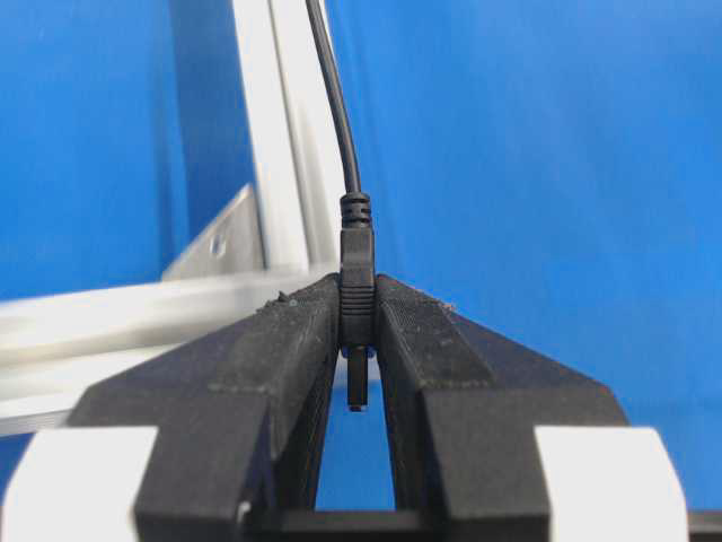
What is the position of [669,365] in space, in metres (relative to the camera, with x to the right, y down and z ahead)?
(0.106, 0.033, 0.236)

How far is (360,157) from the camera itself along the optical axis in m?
0.255

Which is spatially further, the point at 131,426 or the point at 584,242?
the point at 584,242

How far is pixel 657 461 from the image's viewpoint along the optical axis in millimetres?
65

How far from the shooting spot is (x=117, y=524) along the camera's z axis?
0.060 m

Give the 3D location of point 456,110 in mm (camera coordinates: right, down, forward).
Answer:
(40, -58, 266)

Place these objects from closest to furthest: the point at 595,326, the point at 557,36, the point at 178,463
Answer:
1. the point at 178,463
2. the point at 595,326
3. the point at 557,36

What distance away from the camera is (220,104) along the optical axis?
0.845 ft

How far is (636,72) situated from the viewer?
28.1 cm

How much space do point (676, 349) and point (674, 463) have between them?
38 millimetres

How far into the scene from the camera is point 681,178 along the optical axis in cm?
26.4

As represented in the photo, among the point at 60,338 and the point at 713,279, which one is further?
the point at 713,279

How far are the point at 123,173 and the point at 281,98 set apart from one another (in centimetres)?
6.2

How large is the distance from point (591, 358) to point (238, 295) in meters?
0.117

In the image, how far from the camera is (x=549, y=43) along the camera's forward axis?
0.283m

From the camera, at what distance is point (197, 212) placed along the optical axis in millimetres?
241

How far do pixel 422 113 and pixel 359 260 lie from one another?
0.124 metres
